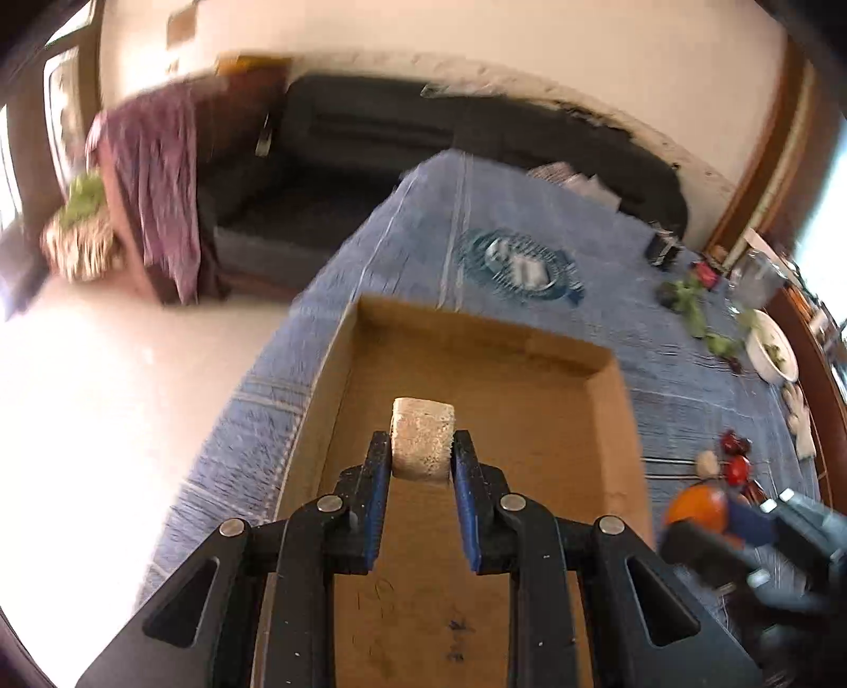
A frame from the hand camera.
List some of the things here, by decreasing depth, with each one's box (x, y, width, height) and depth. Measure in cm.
black leather sofa: [197, 74, 491, 216], 110.0 cm
cardboard box: [278, 297, 374, 391], 22.5 cm

